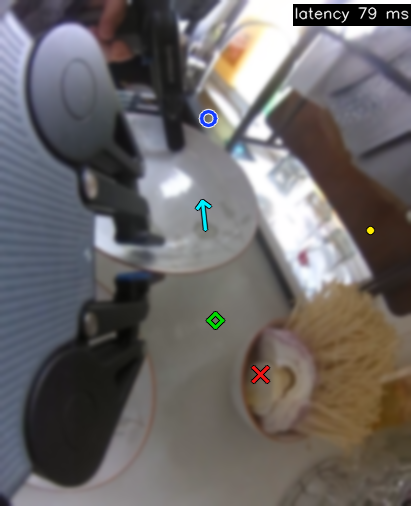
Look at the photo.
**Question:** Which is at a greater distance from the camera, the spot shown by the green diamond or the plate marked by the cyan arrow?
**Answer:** the spot shown by the green diamond

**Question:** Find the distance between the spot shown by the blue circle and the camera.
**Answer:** 19.1in

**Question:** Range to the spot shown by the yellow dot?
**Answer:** 10.1in

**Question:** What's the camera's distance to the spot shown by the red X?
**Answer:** 6.2in

